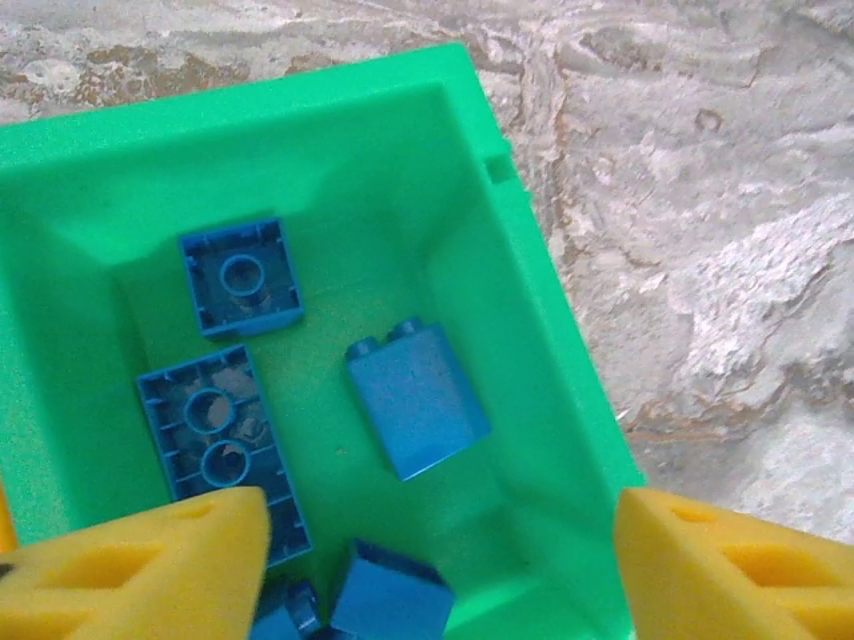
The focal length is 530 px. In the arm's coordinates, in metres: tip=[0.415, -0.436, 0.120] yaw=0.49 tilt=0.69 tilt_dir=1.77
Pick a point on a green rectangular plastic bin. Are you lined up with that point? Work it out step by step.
Green rectangular plastic bin: at (400, 147)
Spot straight below the gripper: (381, 477)
Gap right in the image ≈ -0.002 m
Gap up in the image ≈ 0.093 m
Image right, in the arm's axes = (cos(yaw), sin(yaw)) = (cos(0.49), sin(0.49)) = (0.882, 0.471)
Image up, in the arm's axes = (-sin(yaw), cos(yaw)) = (-0.471, 0.882)
Move = gap right × image right + gap up × image up = -0.002 × (0.882, 0.471) + 0.093 × (-0.471, 0.882) = (-0.046, 0.081) m
New position = tip + move = (0.415, -0.436) + (-0.046, 0.081) = (0.369, -0.355) m
Distance to move = √((-0.046)² + 0.081²) = 0.093 m
Lined up (within 0.02 m)? 0.093 ≥ 0.02, so no
